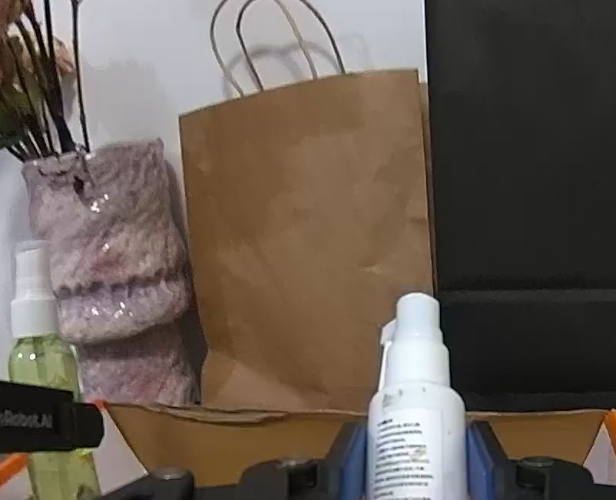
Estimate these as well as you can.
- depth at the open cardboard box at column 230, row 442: 34.2 cm.
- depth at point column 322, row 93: 38.8 cm.
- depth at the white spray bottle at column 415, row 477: 11.8 cm.
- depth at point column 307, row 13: 43.9 cm.
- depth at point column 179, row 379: 47.5 cm.
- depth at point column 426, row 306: 17.0 cm.
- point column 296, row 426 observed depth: 32.3 cm.
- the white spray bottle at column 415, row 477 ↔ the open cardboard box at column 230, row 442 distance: 24.6 cm.
